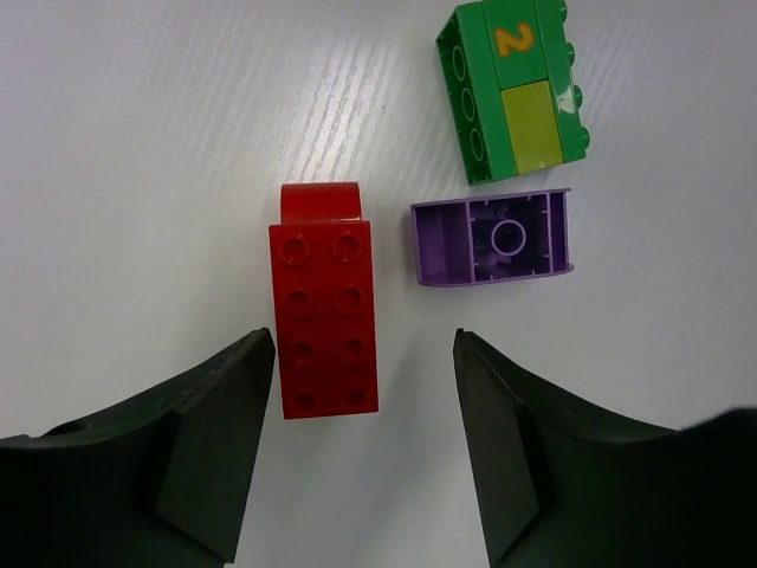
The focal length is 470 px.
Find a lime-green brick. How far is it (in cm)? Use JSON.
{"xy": [511, 18], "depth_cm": 16.6}
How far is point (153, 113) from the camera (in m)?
0.184
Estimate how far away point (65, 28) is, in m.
0.177
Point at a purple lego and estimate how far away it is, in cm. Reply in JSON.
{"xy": [474, 241], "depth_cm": 17.6}
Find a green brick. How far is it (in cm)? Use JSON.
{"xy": [464, 44], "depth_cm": 16.5}
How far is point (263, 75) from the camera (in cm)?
18.7
